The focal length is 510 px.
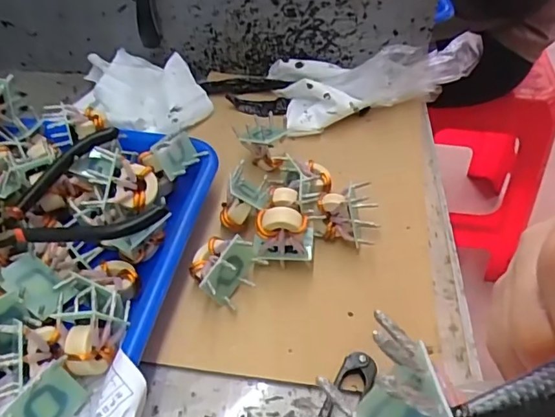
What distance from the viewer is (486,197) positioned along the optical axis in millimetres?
1347

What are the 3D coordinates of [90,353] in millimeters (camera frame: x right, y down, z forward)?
(-97, 75, 264)

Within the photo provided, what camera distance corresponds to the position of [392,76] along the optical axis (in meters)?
0.43

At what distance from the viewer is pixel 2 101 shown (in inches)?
14.98

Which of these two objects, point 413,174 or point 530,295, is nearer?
point 530,295

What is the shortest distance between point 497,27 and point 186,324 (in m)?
0.67

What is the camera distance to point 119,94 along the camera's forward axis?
0.44m

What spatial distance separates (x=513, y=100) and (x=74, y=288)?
2.760 feet

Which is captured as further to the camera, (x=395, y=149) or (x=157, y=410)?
(x=395, y=149)

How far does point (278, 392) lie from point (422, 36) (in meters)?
0.32

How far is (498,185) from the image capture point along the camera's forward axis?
129.9cm

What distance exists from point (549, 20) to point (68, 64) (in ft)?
2.29

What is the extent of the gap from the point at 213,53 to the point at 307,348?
29.9 cm

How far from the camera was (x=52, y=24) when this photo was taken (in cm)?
47.6

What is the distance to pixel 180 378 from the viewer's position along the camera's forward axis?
29.0cm

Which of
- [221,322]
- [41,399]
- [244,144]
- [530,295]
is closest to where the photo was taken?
[530,295]

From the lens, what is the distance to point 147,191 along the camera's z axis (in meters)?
0.32

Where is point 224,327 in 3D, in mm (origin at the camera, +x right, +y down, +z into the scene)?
(-32, 72, 307)

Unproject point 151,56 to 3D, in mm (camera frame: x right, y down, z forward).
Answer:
(-119, -144, 483)

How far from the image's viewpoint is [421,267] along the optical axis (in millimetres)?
343

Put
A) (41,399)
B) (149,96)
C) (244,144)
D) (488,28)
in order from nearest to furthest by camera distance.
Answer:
(41,399) → (244,144) → (149,96) → (488,28)

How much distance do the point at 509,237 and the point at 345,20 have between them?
0.83 m

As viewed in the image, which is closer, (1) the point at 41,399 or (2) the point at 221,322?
(1) the point at 41,399
